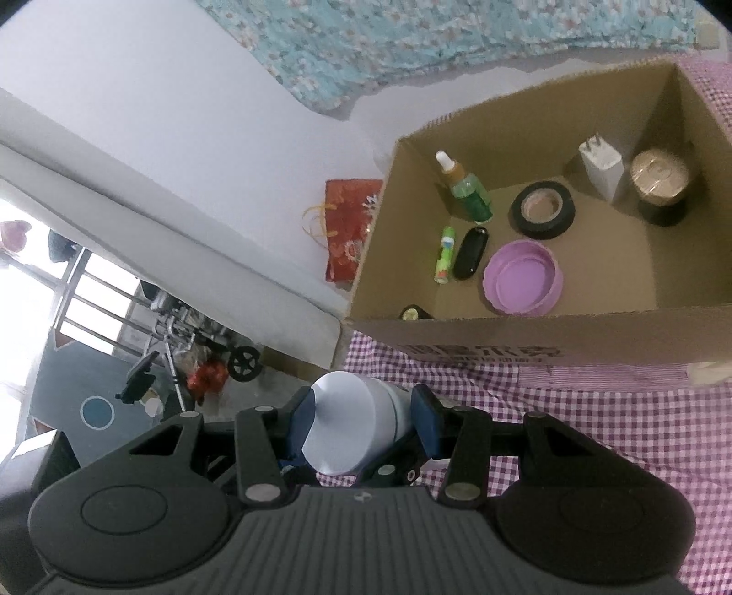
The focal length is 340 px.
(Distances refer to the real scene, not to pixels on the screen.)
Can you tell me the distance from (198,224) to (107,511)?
876mm

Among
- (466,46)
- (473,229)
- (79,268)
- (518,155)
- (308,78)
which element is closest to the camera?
(518,155)

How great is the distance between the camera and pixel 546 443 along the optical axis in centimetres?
6.9

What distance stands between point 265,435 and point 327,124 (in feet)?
3.66

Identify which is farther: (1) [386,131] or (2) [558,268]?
(1) [386,131]

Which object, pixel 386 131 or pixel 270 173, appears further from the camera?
pixel 386 131

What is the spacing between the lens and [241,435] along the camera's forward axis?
7.6cm

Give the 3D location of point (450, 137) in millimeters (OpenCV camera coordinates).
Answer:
(85, -169, 298)

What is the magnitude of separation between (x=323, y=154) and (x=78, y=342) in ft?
5.47

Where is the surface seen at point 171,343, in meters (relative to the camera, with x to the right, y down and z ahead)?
(-0.760, 0.135, 1.194)

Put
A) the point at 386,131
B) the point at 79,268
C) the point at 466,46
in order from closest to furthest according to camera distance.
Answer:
the point at 466,46 → the point at 386,131 → the point at 79,268

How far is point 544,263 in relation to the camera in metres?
0.26

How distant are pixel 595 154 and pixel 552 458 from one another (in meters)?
0.28

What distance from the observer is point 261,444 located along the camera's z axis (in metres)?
0.07

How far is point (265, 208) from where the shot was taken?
32.93 inches

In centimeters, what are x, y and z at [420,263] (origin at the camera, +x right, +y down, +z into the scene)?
(5.7, -4.7, 34.1)

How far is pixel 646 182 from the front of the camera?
188mm

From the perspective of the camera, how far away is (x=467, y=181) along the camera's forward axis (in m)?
0.31

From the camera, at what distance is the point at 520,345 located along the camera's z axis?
0.676 feet

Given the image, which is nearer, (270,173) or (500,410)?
(500,410)

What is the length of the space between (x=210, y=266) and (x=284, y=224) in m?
0.24

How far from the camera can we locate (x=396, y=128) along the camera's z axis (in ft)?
3.37

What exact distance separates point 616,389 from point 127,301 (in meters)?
2.20
